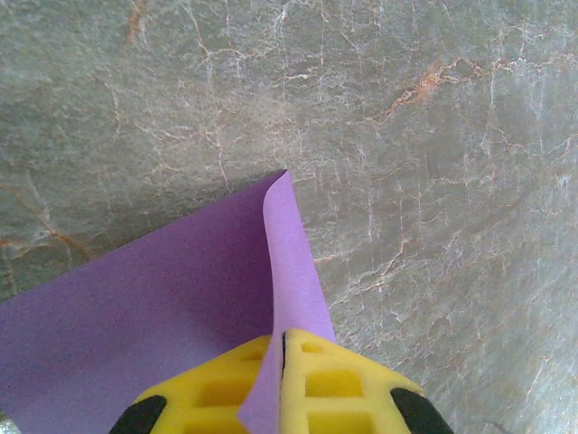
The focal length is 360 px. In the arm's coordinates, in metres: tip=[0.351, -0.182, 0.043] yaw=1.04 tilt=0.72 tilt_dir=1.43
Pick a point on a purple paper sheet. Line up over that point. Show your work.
Purple paper sheet: pixel (226, 276)
Where the gripper would land: (236, 313)
Gap right in the image ~ -0.003 m
Gap up in the image ~ 0.013 m
Image right, in the arm's axes = (cos(yaw), sin(yaw)) = (cos(1.04), sin(1.04)) = (0.506, 0.862)
Image up, in the arm's axes = (-sin(yaw), cos(yaw)) = (-0.862, 0.506)
Move = gap right * image right + gap up * image up = -0.003 * (0.506, 0.862) + 0.013 * (-0.862, 0.506) = (-0.013, 0.004) m
Goal = tip + move = (0.351, -0.182) + (-0.013, 0.004) = (0.338, -0.178) m
Distance to move = sqrt((-0.013)**2 + 0.004**2) = 0.014 m
Already lined up (within 0.02 m)? 0.014 < 0.02, so yes
